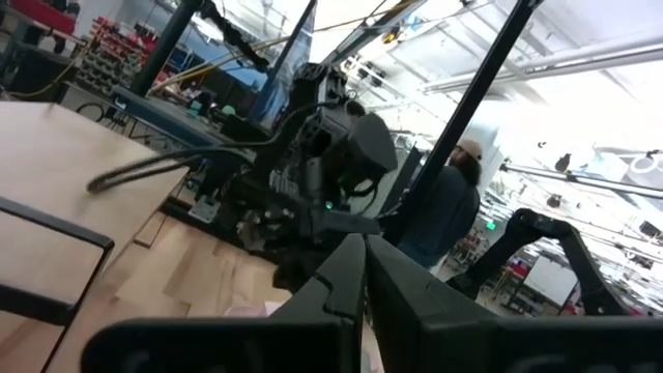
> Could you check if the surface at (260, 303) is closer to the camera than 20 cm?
Nope.
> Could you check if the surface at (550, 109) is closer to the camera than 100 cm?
Nope.
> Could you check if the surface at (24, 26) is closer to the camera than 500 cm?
Yep.
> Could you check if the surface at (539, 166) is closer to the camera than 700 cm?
Yep.
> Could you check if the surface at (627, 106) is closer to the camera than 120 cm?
Nope.
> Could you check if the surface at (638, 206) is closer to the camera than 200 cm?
Nope.
